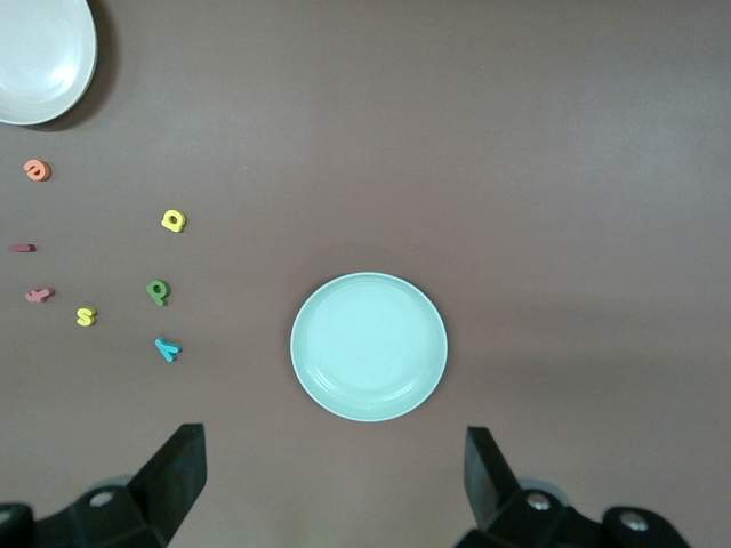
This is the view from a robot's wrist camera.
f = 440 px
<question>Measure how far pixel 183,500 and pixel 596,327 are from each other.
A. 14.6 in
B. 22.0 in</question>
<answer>B.</answer>
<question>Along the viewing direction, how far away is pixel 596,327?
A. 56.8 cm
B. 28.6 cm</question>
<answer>A.</answer>
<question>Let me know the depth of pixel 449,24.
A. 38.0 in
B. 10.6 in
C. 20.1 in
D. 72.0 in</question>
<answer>C.</answer>
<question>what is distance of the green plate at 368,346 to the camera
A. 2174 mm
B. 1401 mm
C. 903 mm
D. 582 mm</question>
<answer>D.</answer>
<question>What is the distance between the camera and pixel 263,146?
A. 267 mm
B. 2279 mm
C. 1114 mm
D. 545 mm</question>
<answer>D.</answer>
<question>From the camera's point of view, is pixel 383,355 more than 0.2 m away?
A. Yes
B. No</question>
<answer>A.</answer>
